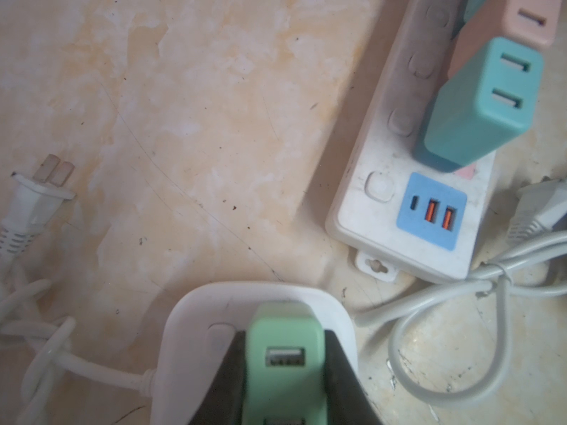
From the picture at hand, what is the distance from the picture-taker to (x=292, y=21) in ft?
0.64

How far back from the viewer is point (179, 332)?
119 mm

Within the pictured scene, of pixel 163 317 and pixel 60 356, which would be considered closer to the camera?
pixel 60 356

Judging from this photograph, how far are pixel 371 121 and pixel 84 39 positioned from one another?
22.6 centimetres

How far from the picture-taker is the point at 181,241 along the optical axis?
15.7 centimetres

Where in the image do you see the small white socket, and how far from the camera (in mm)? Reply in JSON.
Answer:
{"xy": [193, 331], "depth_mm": 119}

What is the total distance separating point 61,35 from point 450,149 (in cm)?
28.4

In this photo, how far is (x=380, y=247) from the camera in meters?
0.13

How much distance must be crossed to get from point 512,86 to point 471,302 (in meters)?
0.12

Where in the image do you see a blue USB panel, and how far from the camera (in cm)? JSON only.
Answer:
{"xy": [431, 211], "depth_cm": 13.6}

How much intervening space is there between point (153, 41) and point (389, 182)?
20.2cm

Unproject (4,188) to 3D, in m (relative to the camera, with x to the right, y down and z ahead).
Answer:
(-0.188, -0.015, 0.161)

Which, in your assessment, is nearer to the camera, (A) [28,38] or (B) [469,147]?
(B) [469,147]

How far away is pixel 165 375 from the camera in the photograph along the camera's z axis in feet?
0.38

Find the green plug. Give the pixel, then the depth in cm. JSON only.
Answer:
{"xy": [283, 328], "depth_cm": 7.7}

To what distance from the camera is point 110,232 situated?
157mm

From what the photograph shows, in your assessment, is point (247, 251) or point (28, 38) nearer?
point (247, 251)

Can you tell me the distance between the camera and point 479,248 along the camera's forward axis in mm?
161

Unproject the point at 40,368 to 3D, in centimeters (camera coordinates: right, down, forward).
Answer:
(-11.5, 6.9, 11.4)

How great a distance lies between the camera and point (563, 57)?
0.637ft

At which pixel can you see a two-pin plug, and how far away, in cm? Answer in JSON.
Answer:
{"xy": [35, 205], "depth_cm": 14.7}
